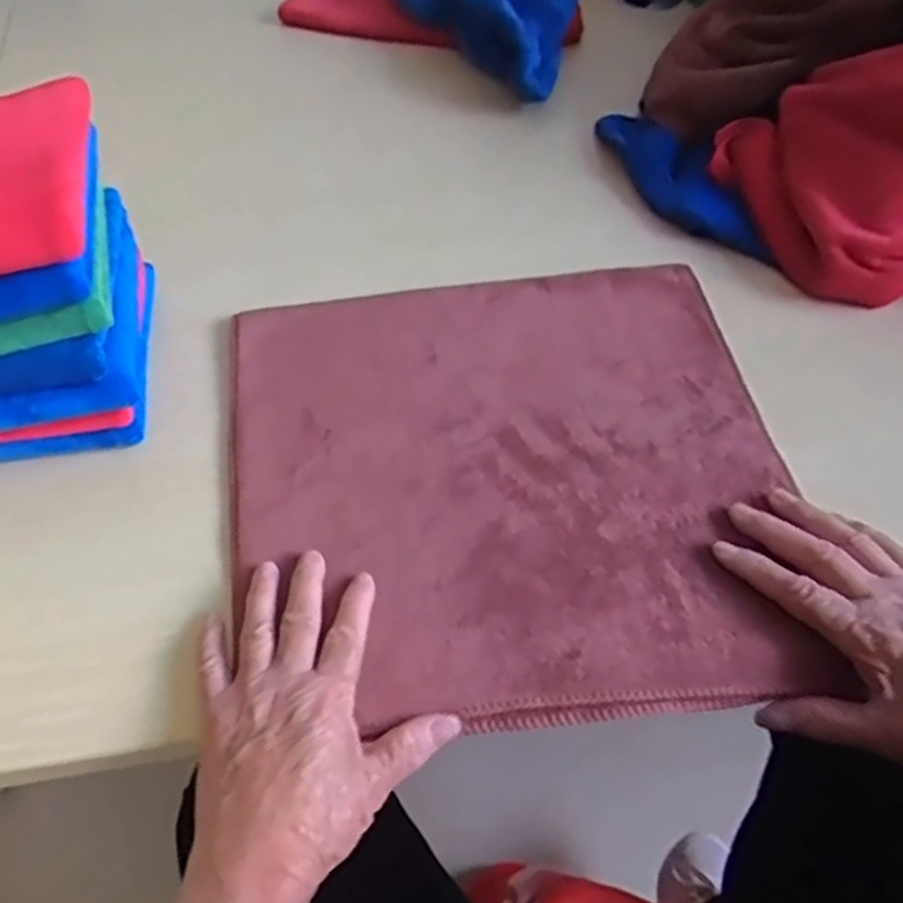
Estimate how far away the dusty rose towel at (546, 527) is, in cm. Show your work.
Edge pixels: (231, 484), (794, 484)
Real span ≈ 34.8 cm
Apparent span = 794 - 231 = 563 px
Focal length ≈ 780 px
Distance = focal length · real span / apparent span = 780 · 34.8 / 563 = 48.2 cm
